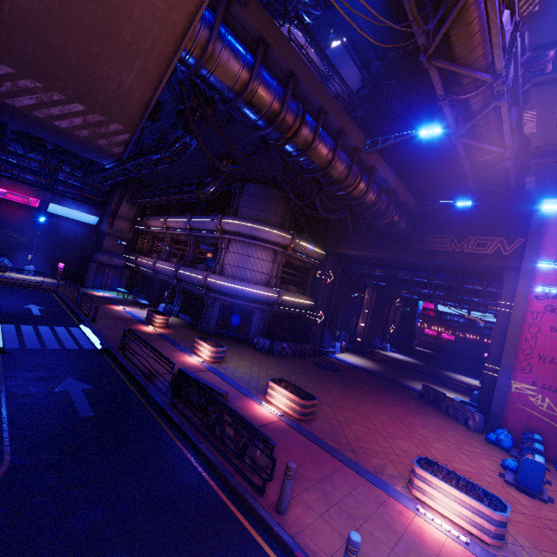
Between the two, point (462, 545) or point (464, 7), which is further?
point (464, 7)

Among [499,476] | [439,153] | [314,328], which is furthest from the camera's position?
[314,328]

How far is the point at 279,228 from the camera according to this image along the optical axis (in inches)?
840

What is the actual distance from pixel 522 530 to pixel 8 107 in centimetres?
1677

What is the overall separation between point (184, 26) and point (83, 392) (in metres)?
11.1

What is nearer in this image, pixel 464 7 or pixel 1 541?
pixel 1 541

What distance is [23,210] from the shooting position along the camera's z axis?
1112 inches

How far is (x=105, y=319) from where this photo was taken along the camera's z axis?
18.9 m

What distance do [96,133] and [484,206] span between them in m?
21.1

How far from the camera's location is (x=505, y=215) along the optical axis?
17.2 meters

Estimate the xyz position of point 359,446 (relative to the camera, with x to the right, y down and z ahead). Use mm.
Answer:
(2893, 6052, 10008)

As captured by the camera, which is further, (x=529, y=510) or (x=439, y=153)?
(x=439, y=153)

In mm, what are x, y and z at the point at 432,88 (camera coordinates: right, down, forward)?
(9497, -11757, 17219)

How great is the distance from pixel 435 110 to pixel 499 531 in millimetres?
22415

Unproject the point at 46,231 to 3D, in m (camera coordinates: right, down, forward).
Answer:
(-24.78, -5.07, 29.75)

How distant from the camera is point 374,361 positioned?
90.0ft

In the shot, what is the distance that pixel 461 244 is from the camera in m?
18.3

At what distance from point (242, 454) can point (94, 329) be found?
12985mm

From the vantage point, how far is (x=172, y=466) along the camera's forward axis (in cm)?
714

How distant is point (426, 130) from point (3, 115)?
46.3ft

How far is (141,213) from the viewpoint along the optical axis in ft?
118

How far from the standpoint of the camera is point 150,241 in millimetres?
32469

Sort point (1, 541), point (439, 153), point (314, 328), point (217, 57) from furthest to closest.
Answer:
point (314, 328)
point (439, 153)
point (217, 57)
point (1, 541)
